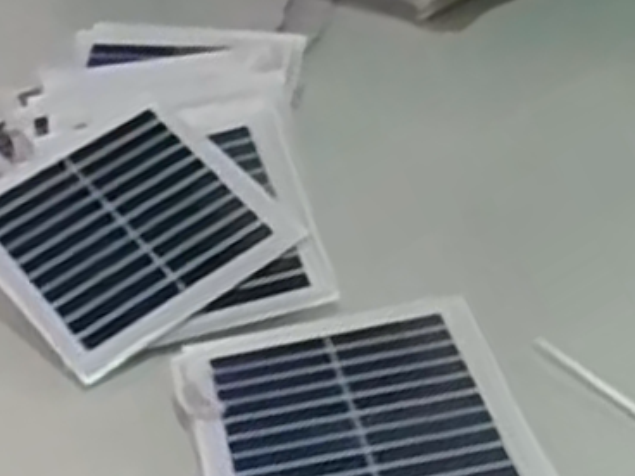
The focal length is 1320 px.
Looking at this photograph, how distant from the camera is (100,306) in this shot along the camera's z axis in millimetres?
450

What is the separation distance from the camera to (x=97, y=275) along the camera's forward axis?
0.461 m

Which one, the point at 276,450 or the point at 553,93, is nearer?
the point at 276,450

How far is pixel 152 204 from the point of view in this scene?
48.0 centimetres

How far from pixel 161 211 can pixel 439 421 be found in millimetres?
140

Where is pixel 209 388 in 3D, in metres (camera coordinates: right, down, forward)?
(-0.034, 0.047, 0.415)

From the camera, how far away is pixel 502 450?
0.384m

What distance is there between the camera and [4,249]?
0.467 m

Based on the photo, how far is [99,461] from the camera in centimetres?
39.7

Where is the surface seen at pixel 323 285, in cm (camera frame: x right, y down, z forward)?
(0.2, 1.6, 45.4)

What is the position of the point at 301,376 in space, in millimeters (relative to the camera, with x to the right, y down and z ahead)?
(-5, 44, 419)

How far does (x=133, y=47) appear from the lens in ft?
1.851

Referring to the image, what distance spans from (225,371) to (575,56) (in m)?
0.255

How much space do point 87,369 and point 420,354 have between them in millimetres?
109

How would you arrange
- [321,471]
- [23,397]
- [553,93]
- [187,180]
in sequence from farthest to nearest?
[553,93], [187,180], [23,397], [321,471]

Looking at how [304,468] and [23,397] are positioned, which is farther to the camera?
[23,397]

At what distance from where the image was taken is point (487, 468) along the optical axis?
0.379m

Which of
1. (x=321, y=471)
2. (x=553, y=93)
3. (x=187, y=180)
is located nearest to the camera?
(x=321, y=471)

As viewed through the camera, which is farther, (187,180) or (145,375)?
(187,180)

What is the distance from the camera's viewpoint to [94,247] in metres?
0.468

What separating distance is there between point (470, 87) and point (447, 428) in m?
0.234

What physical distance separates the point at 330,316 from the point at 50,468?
10.7cm
